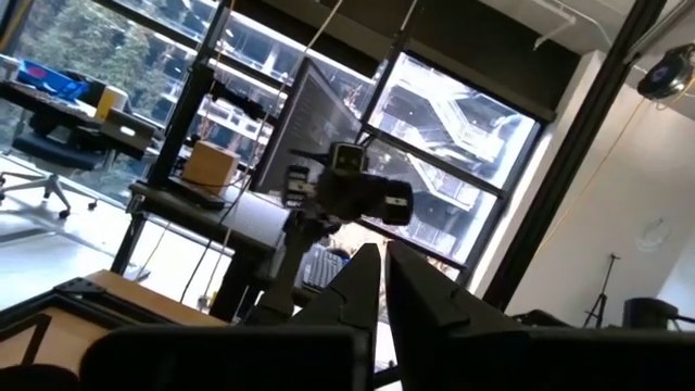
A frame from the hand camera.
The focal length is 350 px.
1. How far off is point (331, 123) from whoever took this picture?
115 cm
2. Point (88, 197) is how far from the camera?
304 cm
3. Is point (286, 32) more distant from the camera than 240 cm? (Y/N)
Y
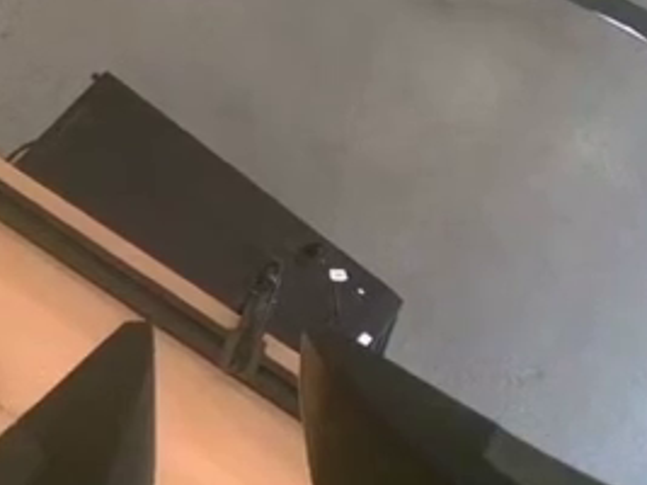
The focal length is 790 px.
4. How far off is point (69, 243) from whoever took this picture?
50 cm
5. Point (275, 457) is how far from the camera?
50 cm
6. Is point (527, 47) more distant from the camera than 400 cm? (Y/N)
N
